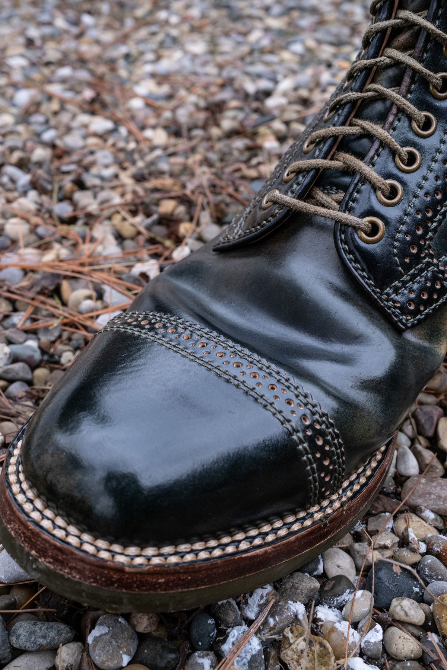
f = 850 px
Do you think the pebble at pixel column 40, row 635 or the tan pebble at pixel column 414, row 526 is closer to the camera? pebble
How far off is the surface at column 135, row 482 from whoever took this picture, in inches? 9.0
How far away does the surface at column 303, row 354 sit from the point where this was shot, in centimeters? 25.5
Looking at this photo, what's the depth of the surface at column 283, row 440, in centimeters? 24.0
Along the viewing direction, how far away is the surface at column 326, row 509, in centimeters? 25.5
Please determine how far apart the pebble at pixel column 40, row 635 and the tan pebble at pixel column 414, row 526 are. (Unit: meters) 0.129
